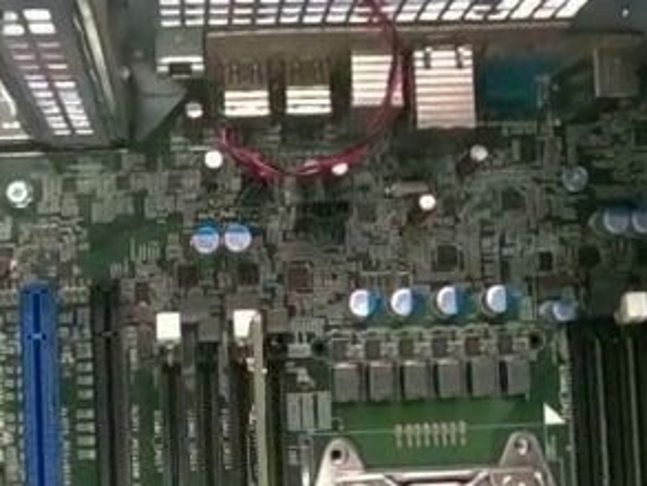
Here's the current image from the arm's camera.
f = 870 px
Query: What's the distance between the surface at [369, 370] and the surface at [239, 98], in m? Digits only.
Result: 0.088
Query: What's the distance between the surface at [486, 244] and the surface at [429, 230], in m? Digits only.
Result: 0.018
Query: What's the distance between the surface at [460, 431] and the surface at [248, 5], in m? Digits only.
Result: 0.136
